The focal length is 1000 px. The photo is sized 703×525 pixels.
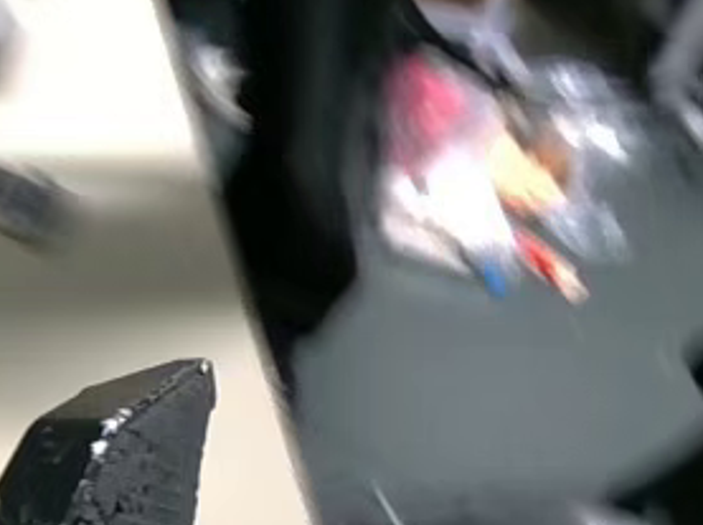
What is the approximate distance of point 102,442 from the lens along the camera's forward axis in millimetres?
74

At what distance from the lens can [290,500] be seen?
0.783 feet

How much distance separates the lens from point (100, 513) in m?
0.071

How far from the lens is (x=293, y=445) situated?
25.5 centimetres

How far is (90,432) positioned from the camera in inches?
2.96
